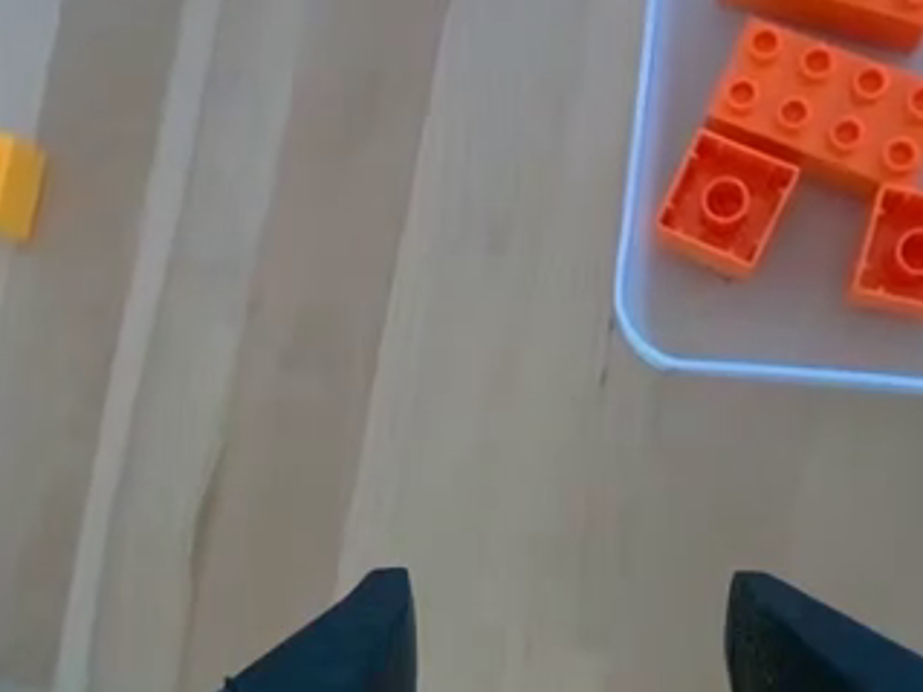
Query: Is the 53 mm opening of the gripper too small for the four-stud red-orange block at (730, 189)? Answer in JSON.
Result: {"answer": false}
Query: Which horizontal direction must the four-stud red-orange block at (730, 189) itself travel to be centred in the picture? Answer in JSON.
Result: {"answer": "left"}
